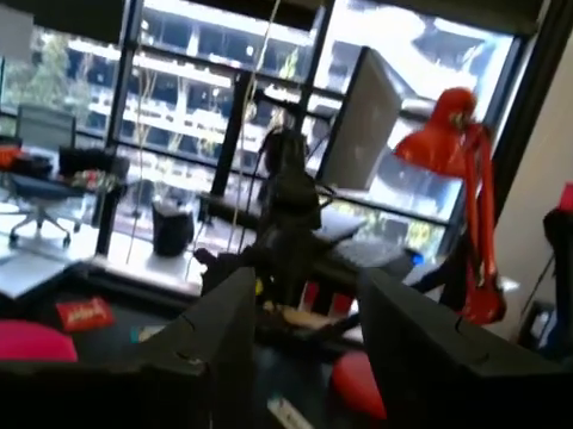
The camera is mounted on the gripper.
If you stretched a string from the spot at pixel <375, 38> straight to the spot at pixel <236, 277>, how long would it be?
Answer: ~359.4 cm
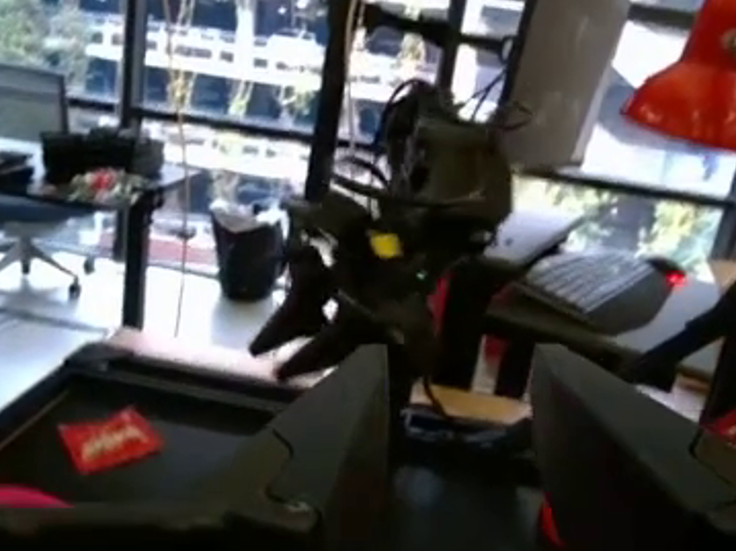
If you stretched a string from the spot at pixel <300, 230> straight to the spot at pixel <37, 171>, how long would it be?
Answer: ~183.3 cm
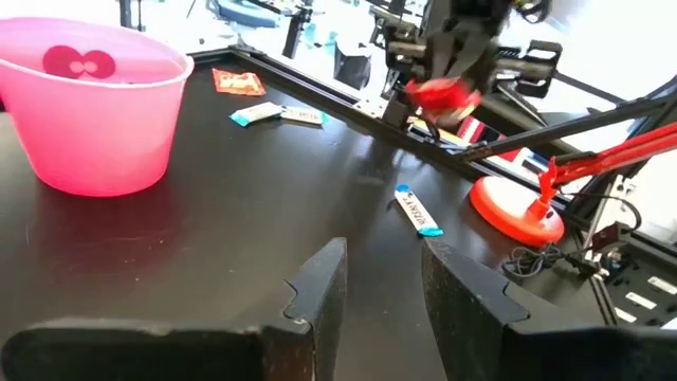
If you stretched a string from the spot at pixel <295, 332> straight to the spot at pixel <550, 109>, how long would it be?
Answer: ~105.7 cm
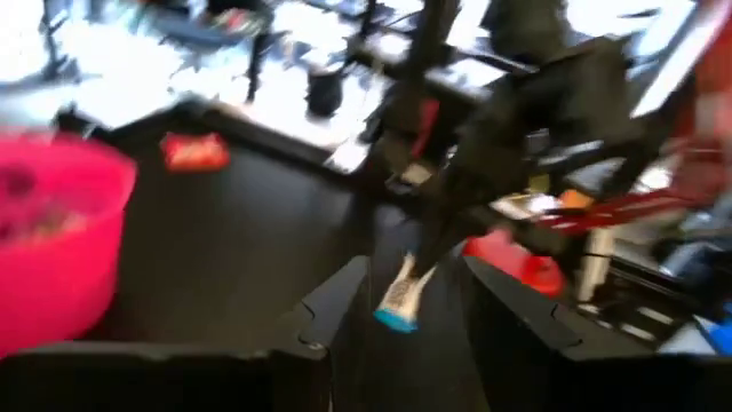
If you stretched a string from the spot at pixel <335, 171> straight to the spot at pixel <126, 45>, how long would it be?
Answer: ~347.6 cm
